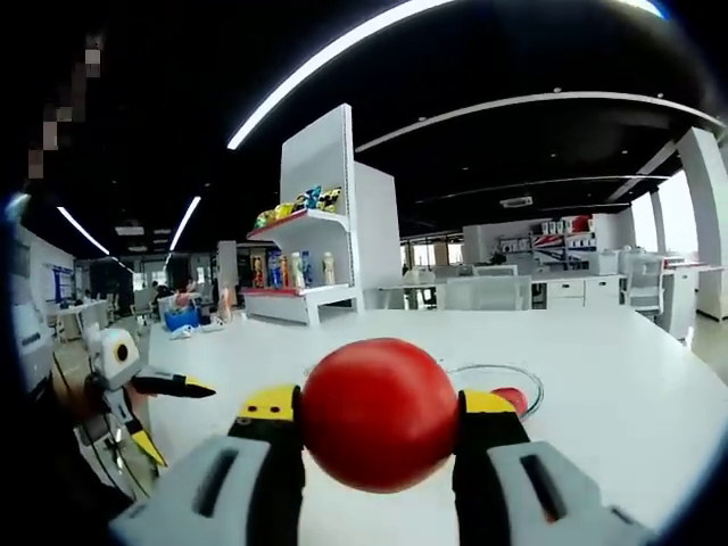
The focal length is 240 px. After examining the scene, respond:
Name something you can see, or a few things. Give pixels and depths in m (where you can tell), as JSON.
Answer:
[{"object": "white table", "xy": [636, 398]}, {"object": "red tomato", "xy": [379, 423], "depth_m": 0.066}, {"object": "bowl", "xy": [493, 375], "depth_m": 0.334}]

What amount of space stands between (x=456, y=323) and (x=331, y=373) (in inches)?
34.61

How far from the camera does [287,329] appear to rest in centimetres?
102.4

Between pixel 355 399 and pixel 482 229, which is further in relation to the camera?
pixel 482 229

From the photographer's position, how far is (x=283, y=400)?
0.255 ft

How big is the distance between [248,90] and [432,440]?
110.77 inches

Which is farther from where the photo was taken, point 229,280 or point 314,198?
point 229,280

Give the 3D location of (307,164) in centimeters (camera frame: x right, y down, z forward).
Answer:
(-50.2, -76.2, 150.1)

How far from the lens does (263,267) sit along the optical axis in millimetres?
1401

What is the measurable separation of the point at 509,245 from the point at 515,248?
0.240 metres

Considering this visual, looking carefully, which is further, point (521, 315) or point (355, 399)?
point (521, 315)

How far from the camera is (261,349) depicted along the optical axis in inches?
28.29

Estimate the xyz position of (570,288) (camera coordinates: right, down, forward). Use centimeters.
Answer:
(177.2, 13.9, 171.2)

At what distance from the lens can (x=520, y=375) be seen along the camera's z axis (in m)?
0.301

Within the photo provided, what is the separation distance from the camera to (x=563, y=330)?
57.0cm

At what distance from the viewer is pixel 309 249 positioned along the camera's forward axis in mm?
1452

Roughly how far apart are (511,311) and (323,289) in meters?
0.882

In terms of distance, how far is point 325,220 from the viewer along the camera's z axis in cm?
118.4
